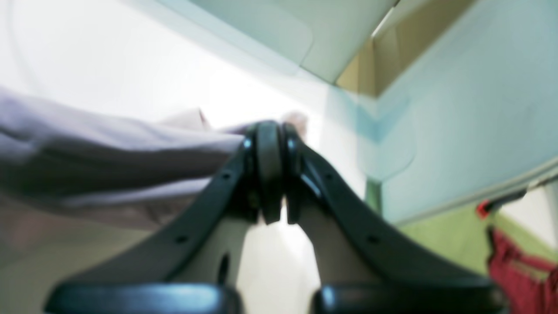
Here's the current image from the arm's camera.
Depth reading at point <4, 83> (metres)?
Looks like 0.323 metres.
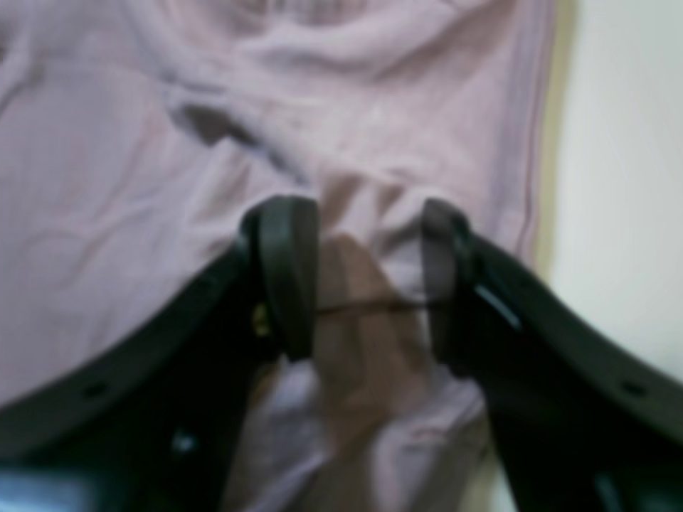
Depth reading at point <584, 150> (metres)?
Looks like 0.106 metres.
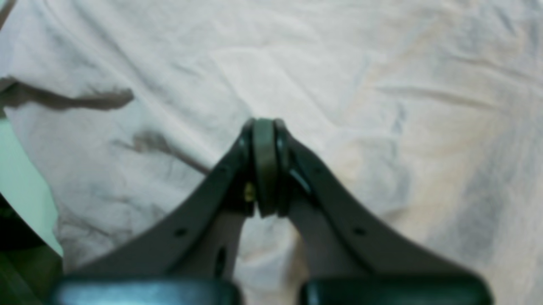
Depth reading at point <531, 189> (metres)?
Looks like 0.120 metres.
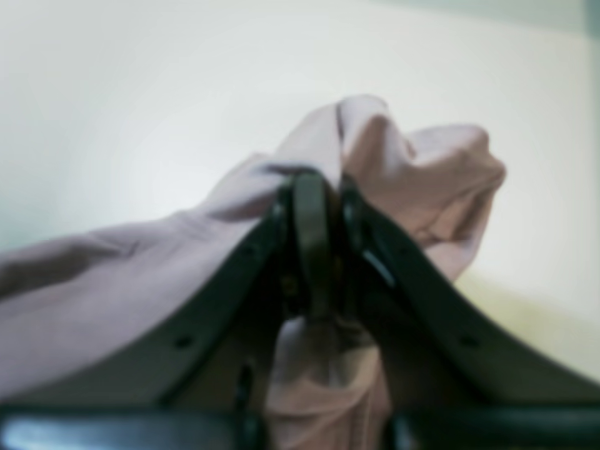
Depth reading at point <503, 315> (metres)?
Looks like 0.192 metres.
